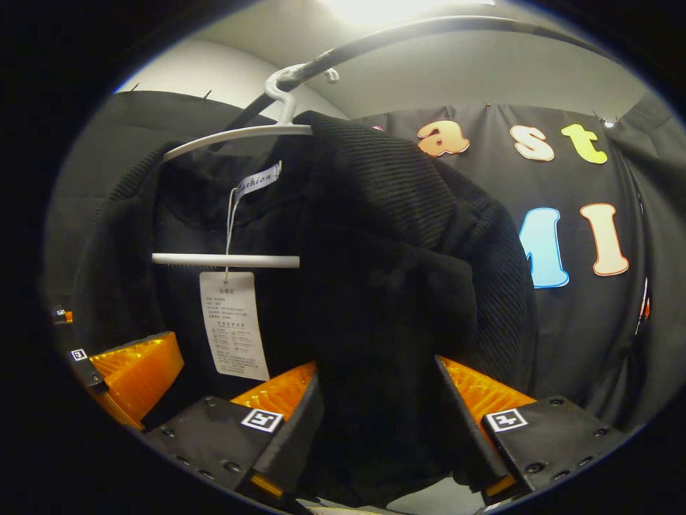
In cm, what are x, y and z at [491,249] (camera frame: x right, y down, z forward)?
(9.1, -0.6, 12.0)

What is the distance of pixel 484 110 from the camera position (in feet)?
2.347

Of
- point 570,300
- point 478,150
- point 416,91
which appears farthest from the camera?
point 416,91

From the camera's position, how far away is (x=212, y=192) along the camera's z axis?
155 millimetres

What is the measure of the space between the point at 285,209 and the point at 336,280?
0.060 m

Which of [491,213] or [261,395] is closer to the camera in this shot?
[261,395]

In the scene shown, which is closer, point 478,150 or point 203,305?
point 203,305

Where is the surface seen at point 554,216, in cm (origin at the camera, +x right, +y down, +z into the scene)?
(68.1, -16.5, 49.6)

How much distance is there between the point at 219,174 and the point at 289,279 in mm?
116

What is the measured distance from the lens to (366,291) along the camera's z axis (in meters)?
0.114

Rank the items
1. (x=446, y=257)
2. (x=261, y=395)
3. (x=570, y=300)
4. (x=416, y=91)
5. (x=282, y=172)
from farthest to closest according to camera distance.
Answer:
(x=416, y=91) > (x=570, y=300) > (x=282, y=172) > (x=446, y=257) > (x=261, y=395)

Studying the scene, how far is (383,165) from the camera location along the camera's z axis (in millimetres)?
112

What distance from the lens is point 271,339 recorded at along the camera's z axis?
5.50 inches

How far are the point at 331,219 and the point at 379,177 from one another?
36 mm

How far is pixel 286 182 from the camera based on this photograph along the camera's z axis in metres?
0.136

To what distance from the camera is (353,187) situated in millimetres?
110

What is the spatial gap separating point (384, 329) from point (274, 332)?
7.5 centimetres

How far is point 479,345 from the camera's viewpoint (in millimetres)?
108

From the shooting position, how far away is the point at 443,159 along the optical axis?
765mm

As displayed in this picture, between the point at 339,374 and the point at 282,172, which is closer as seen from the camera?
the point at 339,374

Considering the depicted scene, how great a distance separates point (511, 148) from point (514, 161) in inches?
3.22

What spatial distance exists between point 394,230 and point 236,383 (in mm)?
173

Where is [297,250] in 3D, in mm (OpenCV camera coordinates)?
(-26, -4, 131)
